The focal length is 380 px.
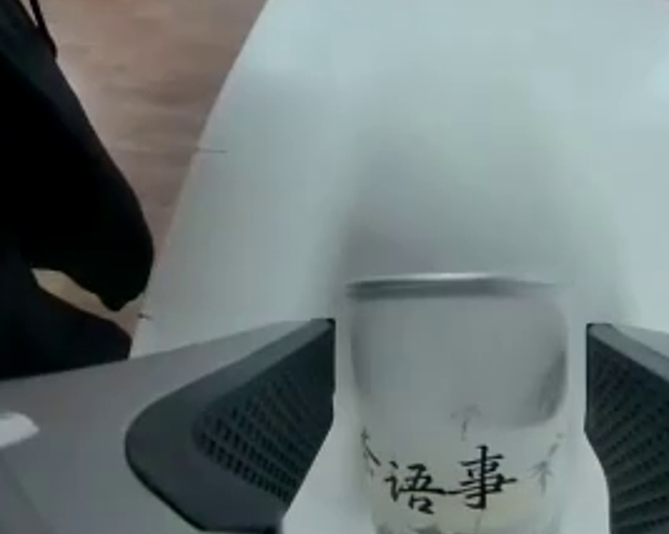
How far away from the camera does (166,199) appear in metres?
1.234

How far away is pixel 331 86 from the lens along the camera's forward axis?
200 millimetres

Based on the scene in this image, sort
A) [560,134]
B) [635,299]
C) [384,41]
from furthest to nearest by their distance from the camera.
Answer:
[384,41]
[560,134]
[635,299]

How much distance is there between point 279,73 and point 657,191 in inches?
9.42

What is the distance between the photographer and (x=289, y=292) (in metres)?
0.173

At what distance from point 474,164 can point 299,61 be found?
12.2 centimetres

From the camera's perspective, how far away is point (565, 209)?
17.1cm

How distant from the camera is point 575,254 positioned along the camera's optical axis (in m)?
0.164

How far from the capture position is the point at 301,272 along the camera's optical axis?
17.5 cm

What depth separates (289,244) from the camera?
17.8 centimetres

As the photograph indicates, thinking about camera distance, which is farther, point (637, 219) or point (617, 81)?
point (617, 81)

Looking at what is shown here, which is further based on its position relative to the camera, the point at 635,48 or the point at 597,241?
the point at 635,48

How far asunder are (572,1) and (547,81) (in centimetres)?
11.6

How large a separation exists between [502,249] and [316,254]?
0.282 feet

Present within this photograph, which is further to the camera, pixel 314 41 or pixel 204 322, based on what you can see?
pixel 314 41

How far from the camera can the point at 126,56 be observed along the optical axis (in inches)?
55.23

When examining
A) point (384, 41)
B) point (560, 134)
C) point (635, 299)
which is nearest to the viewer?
point (635, 299)

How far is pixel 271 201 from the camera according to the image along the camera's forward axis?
0.605ft

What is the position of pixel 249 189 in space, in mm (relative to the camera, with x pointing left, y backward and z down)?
(42, -187, -36)

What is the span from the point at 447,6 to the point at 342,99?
0.382ft

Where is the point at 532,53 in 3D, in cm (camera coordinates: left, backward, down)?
(-12.9, -20.0, -13.9)

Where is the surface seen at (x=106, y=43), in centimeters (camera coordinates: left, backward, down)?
(105.3, -142.9, -86.1)

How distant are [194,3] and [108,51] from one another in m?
0.436
